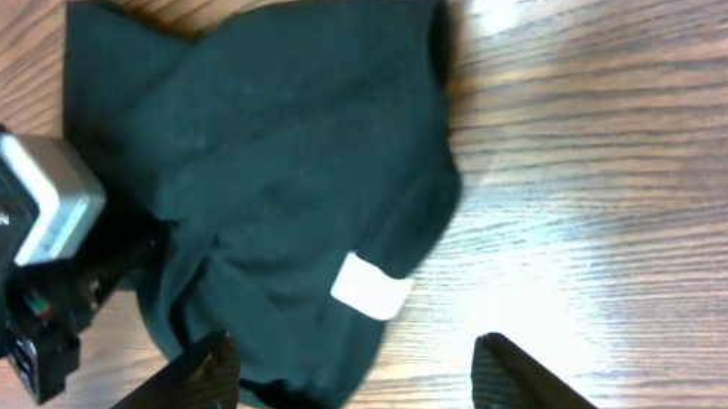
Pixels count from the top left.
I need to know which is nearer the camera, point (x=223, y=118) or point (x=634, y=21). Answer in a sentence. That's point (x=634, y=21).
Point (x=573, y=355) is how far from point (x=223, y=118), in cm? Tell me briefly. Looks like 22.2 centimetres.
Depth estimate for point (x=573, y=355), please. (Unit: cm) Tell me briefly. Around 25.4 centimetres.
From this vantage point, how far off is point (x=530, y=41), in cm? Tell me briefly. 19.7 centimetres or so.
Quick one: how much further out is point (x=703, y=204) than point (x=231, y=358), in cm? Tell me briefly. Roughly 10.6 centimetres farther from the camera.
